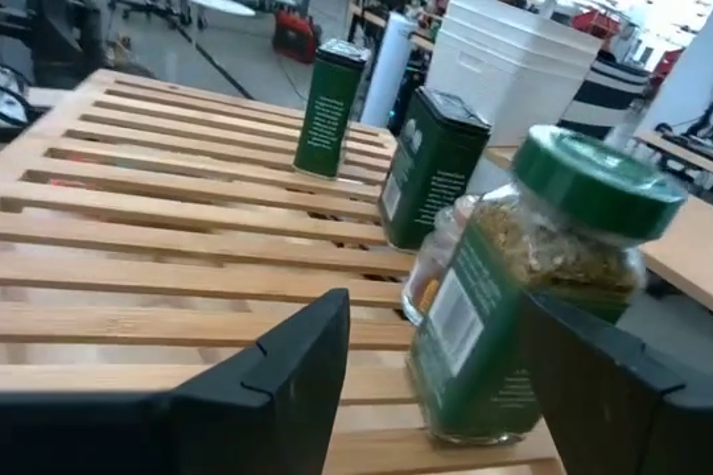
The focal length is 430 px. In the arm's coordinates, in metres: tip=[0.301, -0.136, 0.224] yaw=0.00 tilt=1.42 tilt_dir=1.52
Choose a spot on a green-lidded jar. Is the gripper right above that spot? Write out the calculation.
Green-lidded jar: at (495, 343)
Going straight down, the gripper lands at: (365, 460)
Offset right in the picture ≈ 0.027 m
Offset up in the picture ≈ 0.011 m
Picture right, in the arm's axes = (cos(yaw), sin(yaw)) = (cos(0.00), sin(0.00)) = (1.000, 0.000)
Picture up, in the arm's axes = (-sin(yaw), cos(yaw)) = (0.000, 1.000)
Move = offset right * picture right + offset up * picture up = 0.027 * (1.000, 0.000) + 0.011 * (0.000, 1.000) = (0.027, 0.011) m
Goal = tip + move = (0.301, -0.136) + (0.027, 0.011) = (0.328, -0.125) m
Distance to move = sqrt(0.027^2 + 0.011^2) = 0.029 m
Lined up (within 0.02 m)? 0.029 >= 0.02, so no
